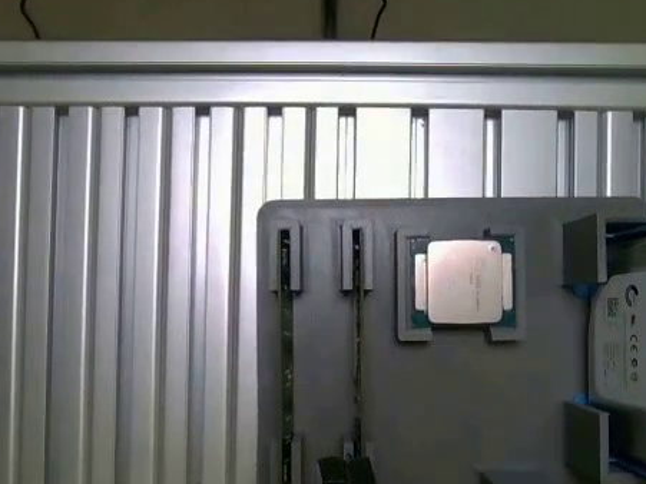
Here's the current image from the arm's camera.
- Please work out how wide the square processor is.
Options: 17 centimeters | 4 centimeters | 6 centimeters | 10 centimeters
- 4 centimeters
